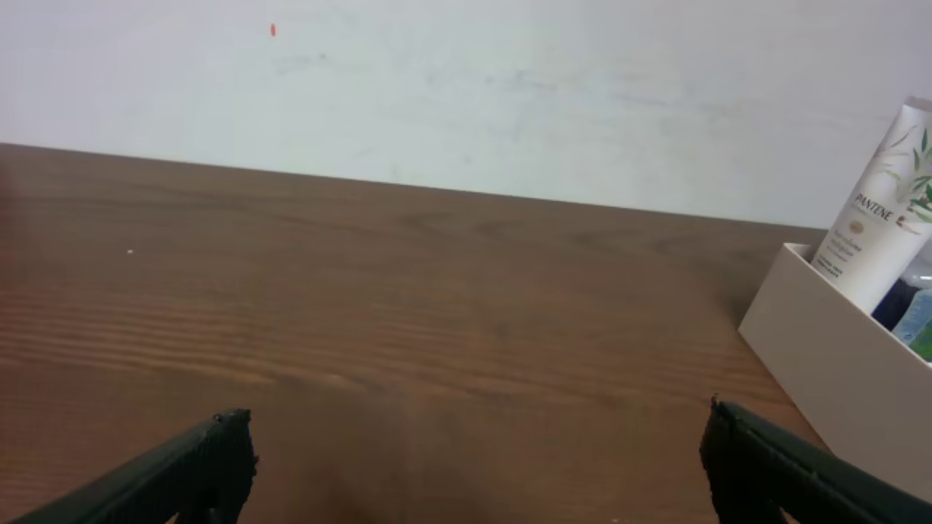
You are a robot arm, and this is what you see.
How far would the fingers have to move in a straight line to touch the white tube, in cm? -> 35.2 centimeters
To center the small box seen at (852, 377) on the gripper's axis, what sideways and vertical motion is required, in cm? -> right 24.9 centimeters / down 12.8 centimeters
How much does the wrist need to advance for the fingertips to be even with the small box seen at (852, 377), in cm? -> 17.0 centimeters
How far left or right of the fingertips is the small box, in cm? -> right 24.9 centimeters
